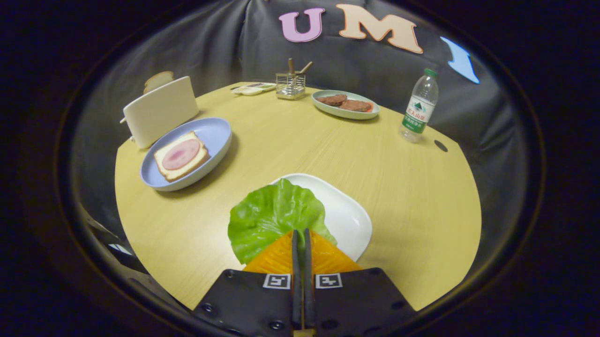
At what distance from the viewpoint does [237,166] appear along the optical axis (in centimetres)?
23.7

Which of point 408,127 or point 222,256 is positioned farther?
point 408,127

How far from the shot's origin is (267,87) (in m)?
0.508

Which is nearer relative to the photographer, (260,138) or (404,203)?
(404,203)

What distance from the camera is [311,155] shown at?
10.36 inches

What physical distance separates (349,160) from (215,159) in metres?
0.218

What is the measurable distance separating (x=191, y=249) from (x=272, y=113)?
1.272 ft

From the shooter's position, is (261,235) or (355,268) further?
(261,235)

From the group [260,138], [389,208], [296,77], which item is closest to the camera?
[389,208]

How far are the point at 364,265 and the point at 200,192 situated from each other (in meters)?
0.254

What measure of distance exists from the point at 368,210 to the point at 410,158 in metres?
0.190

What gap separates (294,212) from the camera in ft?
0.510

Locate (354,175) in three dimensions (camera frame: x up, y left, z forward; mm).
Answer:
(-1, -80, 235)

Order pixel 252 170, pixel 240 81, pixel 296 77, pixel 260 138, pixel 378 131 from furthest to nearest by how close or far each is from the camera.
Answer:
pixel 240 81 → pixel 296 77 → pixel 378 131 → pixel 260 138 → pixel 252 170

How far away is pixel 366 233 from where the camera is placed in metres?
0.161

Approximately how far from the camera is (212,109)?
41.6 centimetres

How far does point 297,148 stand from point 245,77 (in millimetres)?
946

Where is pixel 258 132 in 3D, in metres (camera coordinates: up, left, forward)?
(0.105, 0.097, 0.310)

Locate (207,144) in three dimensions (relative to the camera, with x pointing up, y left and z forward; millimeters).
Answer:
(68, 192, 257)

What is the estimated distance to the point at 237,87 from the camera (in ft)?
1.983

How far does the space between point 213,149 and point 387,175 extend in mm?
317

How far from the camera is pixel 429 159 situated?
0.911ft

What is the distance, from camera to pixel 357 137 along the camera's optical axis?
310 mm
